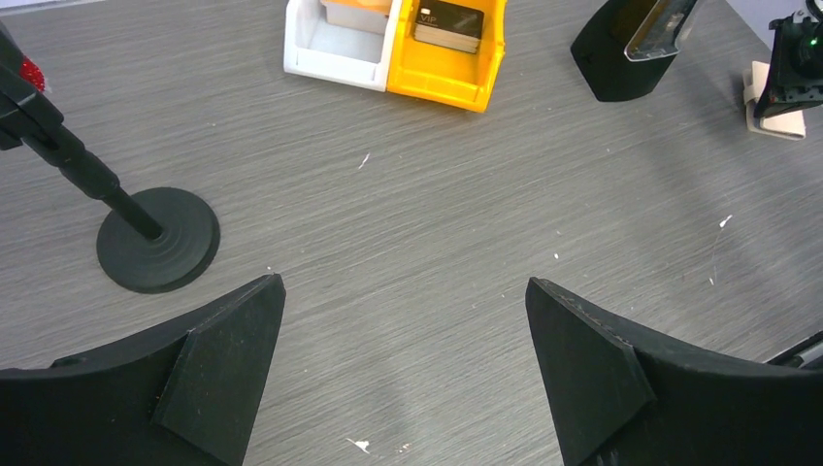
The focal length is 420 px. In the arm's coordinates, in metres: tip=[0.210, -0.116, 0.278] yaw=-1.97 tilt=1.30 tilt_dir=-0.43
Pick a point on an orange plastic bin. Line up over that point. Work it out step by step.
Orange plastic bin: at (437, 89)
Spot straight below the gripper: (373, 373)
Gap right in the picture ≈ 0.059 m
Gap up in the picture ≈ 0.308 m
Picture right, in the arm's axes = (cos(yaw), sin(yaw)) = (cos(-1.97), sin(-1.97)) = (-0.389, -0.921)
Picture up, in the arm's axes = (-sin(yaw), cos(yaw)) = (0.921, -0.389)
Move = gap right × picture right + gap up × picture up = 0.059 × (-0.389, -0.921) + 0.308 × (0.921, -0.389) = (0.261, -0.174) m
New position = tip + move = (0.210, -0.116) + (0.261, -0.174) = (0.471, -0.290) m
Distance to move = √(0.261² + (-0.174)²) = 0.314 m
Lined up to begin with (within 0.02 m)? 0.314 ≥ 0.02, so no
